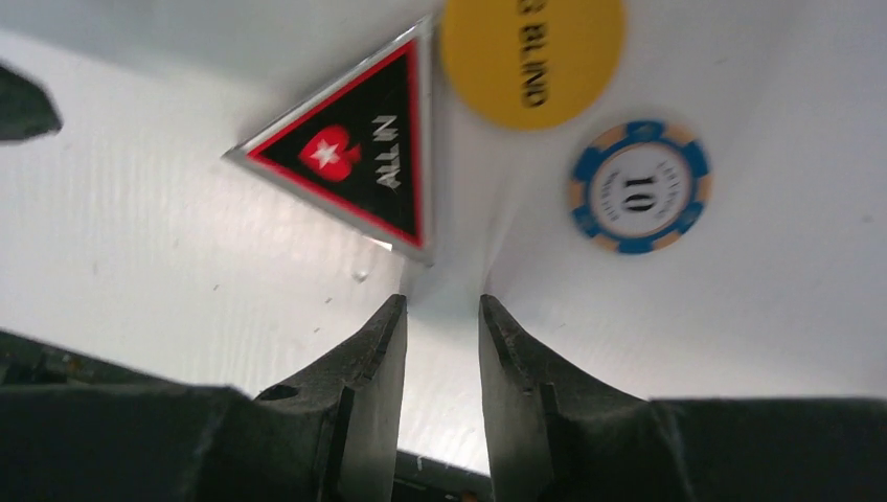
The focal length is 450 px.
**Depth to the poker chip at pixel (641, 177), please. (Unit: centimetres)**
13.1

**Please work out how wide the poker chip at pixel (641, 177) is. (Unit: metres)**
0.040

